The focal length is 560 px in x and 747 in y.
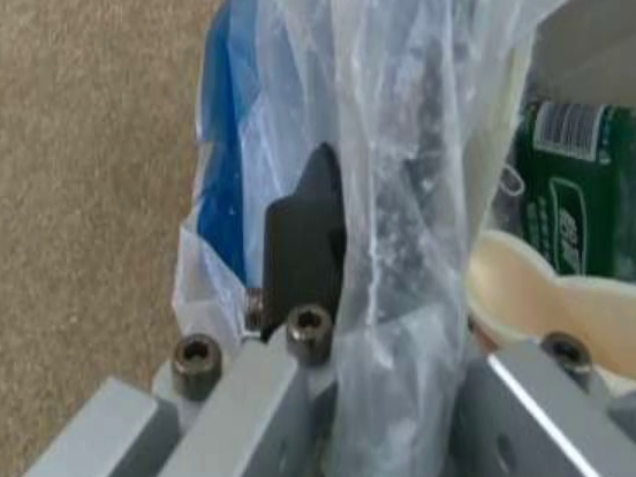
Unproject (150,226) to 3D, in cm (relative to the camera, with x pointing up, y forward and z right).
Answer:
(0.6, 34.1, -10.3)

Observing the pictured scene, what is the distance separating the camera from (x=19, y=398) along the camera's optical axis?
30.3 cm

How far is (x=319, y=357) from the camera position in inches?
3.83

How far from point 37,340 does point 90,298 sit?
33 mm

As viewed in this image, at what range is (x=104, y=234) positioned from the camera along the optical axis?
335mm

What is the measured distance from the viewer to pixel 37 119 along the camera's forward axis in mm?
347

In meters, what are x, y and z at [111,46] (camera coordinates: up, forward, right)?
(0.098, 0.370, -0.141)

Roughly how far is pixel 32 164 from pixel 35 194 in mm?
16

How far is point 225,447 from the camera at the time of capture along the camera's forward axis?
7.4 cm

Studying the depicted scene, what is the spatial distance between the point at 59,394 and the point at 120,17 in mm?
193

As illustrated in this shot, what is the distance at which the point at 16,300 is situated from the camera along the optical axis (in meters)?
0.316

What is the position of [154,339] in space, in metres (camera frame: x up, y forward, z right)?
(-0.043, 0.324, -0.095)

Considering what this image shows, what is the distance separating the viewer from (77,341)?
0.316m

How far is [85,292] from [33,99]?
0.347ft

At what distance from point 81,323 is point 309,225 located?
24.4 cm

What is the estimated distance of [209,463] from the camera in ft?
0.235

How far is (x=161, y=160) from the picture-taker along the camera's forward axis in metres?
0.354
